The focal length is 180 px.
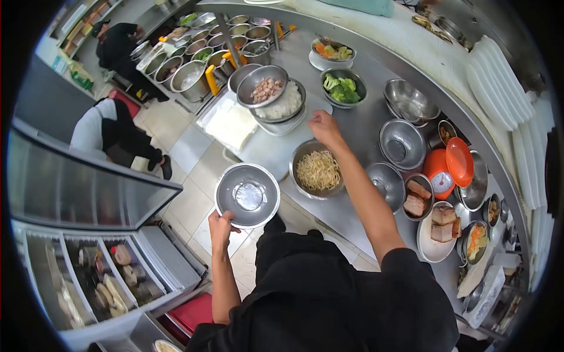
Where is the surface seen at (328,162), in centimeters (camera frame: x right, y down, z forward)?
(13.8, -3.0, 53.4)

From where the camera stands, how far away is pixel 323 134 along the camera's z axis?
1.274 ft

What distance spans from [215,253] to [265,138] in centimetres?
38.3

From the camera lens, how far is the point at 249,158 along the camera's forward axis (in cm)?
57.2

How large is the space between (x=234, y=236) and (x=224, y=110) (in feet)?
3.404

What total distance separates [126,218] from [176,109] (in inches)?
46.65

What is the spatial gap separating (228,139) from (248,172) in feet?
0.539

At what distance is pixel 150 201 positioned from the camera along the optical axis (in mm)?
1039

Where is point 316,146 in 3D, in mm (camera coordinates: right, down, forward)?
(104, -81, 557)

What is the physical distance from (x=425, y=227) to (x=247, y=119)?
741 mm

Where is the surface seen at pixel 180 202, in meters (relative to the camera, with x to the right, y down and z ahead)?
(-0.903, 0.272, 1.391)

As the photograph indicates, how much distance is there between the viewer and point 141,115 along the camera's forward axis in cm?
160.9

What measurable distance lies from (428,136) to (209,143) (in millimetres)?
1633

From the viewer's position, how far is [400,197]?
42.2 centimetres

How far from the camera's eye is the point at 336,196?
0.533 meters

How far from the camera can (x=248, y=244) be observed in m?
1.285

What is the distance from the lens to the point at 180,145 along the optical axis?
150.0 cm

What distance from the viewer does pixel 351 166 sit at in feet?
1.182
